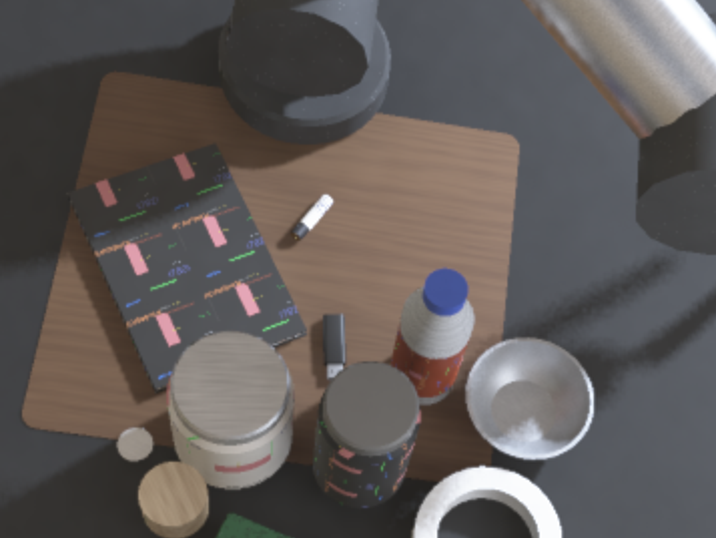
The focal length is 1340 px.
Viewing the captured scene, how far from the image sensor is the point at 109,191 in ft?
3.56

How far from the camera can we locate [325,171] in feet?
3.67

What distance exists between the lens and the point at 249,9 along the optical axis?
1005mm

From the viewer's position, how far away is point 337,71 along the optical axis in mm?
1048

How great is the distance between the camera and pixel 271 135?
1.12 meters

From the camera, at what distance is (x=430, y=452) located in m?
1.01

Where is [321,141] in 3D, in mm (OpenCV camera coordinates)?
(-29, -104, 1122)

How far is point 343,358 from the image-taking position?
3.397ft

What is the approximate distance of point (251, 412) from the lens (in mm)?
908

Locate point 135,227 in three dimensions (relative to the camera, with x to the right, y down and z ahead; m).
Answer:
(-0.173, -0.031, 1.072)

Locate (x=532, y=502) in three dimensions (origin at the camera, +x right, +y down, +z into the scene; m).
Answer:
(0.128, 0.172, 0.975)

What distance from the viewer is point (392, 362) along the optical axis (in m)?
1.02
